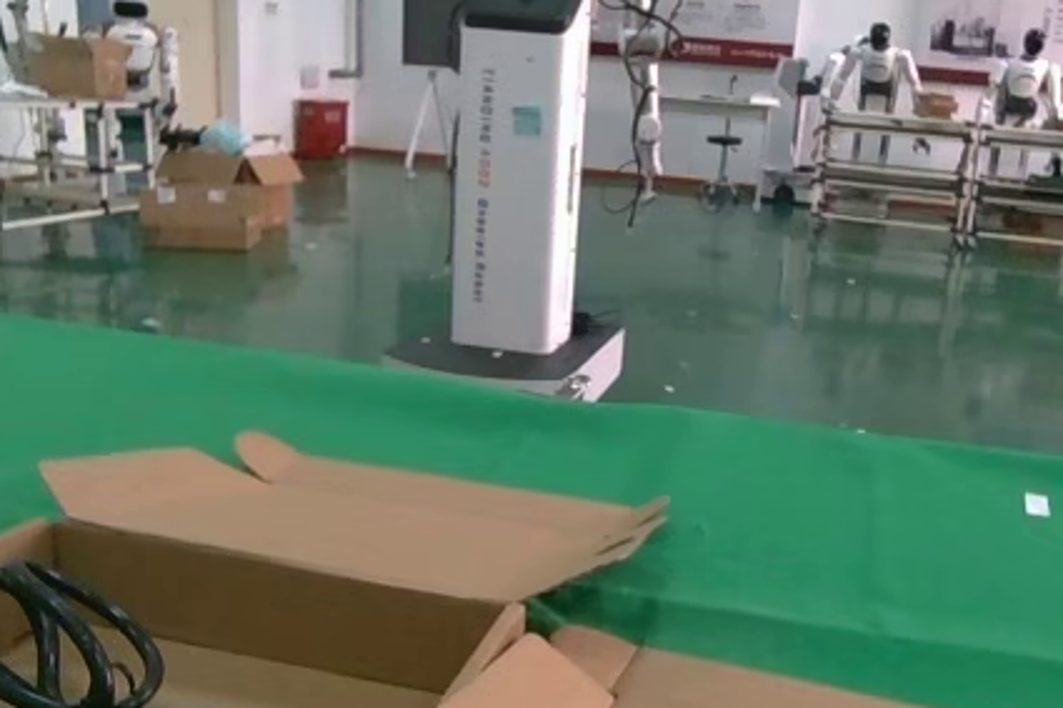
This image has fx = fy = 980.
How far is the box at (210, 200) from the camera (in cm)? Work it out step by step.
Real size ≈ 73.0 cm
Endpoints: (141, 200), (291, 200)
Apparent size = 291 - 141 = 150 px
Distance = focal length · real size / apparent size = 980 · 73.0 / 150 = 476.9 cm
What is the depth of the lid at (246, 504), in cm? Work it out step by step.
Real size ≈ 31.9 cm
Endpoints: (44, 473), (610, 562)
Apparent size = √((610 - 44)² + (562 - 473)²) = 573 px
Distance = focal length · real size / apparent size = 980 · 31.9 / 573 = 54.6 cm
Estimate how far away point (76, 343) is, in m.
0.88
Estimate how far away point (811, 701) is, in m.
0.46
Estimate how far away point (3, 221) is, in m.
4.64
